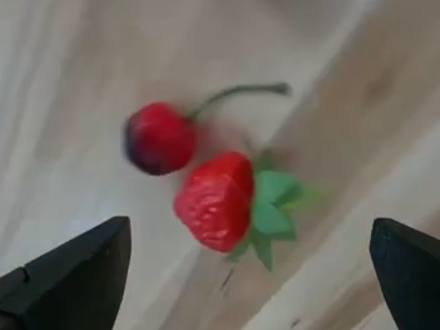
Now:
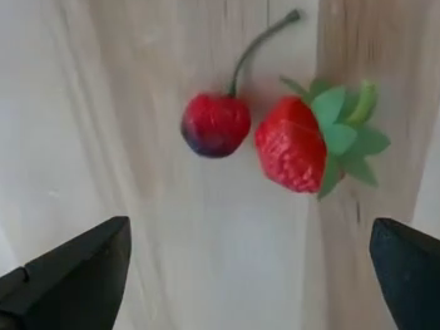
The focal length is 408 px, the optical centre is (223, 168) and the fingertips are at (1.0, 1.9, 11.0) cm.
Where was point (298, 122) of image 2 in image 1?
[238, 183]
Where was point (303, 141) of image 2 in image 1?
[233, 202]
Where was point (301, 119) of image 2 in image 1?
[241, 183]
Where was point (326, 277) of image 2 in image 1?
[165, 320]
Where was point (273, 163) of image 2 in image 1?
[197, 208]
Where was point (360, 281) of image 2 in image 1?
out of view
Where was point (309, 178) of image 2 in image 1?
[220, 237]
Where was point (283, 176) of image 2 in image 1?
[198, 223]
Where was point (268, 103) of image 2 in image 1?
[218, 149]
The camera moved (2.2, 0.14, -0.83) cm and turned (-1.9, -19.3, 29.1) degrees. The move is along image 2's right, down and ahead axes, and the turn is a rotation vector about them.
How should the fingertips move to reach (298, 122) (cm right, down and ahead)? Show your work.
Same point in image 1: (238, 183)
Lens distortion: small
With the camera's turn undone = (238, 183) rotated by (1.9, 19.3, -29.1) degrees = (379, 124)
Shift in x = 379 - 298 = 81 px
Pixels from centre = 379 - 223 = 156 px
Depth = (focal length * move right - pixels from centre * move ahead) / shift = (408 * 2.2 - 156 * (-0.83)) / 81 = (897.6 - (-129.48)) / 81 = 1027.08 / 81 = 12.7 cm
Right of the camera = (x - centre x) * depth / focal length = (298 - 223) * 12.7 / 408 = 2.3 cm
Down from the camera = (y - centre y) * depth / focal length = (122 - 168) * 12.7 / 408 = -1.4 cm
Offset = (right, down, depth) - fingertips = (2.3, -1.4, 12.7) - (1.0, 1.9, 11.0) = (1.3, -3.3, 1.7) cm
Would the fingertips close on that exact spot? no
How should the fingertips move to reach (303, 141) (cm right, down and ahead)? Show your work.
Same point in image 1: (233, 202)
Lens distortion: small
With the camera's turn undone = (233, 202) rotated by (1.9, 19.3, -29.1) degrees = (384, 145)
Shift in x = 384 - 303 = 81 px
Pixels from centre = 384 - 223 = 161 px
Depth = (focal length * move right - pixels from centre * move ahead) / shift = (408 * 2.2 - 161 * (-0.83)) / 81 = (897.6 - (-133.63)) / 81 = 1031.23 / 81 = 12.7 cm
Right of the camera = (x - centre x) * depth / focal length = (303 - 223) * 12.7 / 408 = 2.5 cm
Down from the camera = (y - centre y) * depth / focal length = (141 - 168) * 12.7 / 408 = -0.8 cm
Offset = (right, down, depth) - fingertips = (2.5, -0.8, 12.7) - (1.0, 1.9, 11.0) = (1.5, -2.7, 1.7) cm
Would the fingertips close on that exact spot? no
